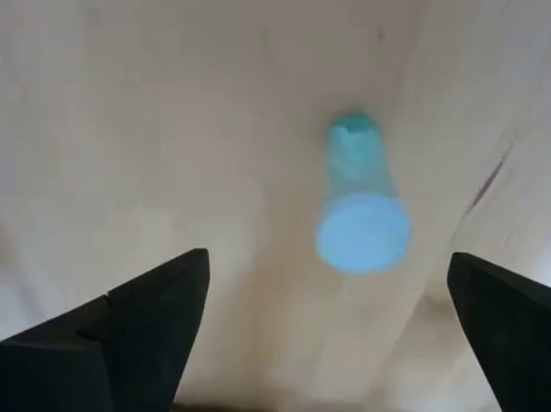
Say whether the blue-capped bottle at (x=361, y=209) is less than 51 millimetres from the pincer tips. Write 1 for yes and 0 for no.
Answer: 1
